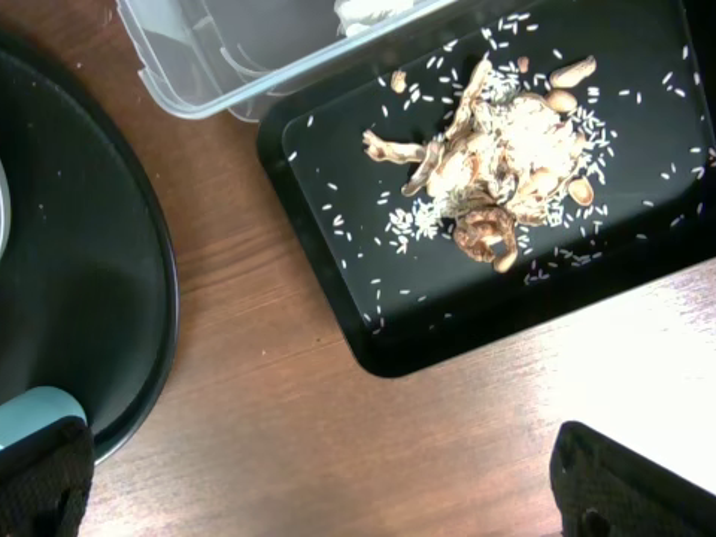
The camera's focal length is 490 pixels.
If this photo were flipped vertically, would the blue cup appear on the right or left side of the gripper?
Left

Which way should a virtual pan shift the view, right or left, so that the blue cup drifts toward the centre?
Left

